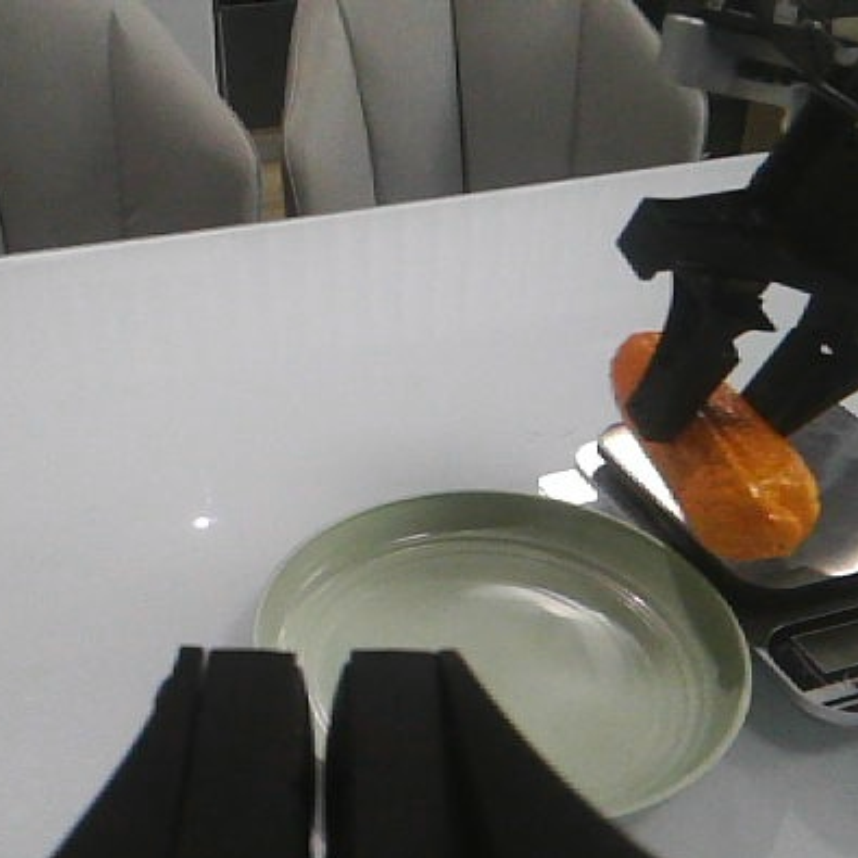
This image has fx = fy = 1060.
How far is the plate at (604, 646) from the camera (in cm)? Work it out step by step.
Actual size: about 19.7 cm
Edges: (277, 572), (746, 703)
Size in pixels = sqrt((746 - 277)^2 + (703 - 572)^2) = 487 px
Distance = focal length * actual size / size in pixels = 1060 * 19.7 / 487 = 42.9 cm
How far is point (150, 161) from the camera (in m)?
1.119
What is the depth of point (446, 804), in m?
0.088
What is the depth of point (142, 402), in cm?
66.6
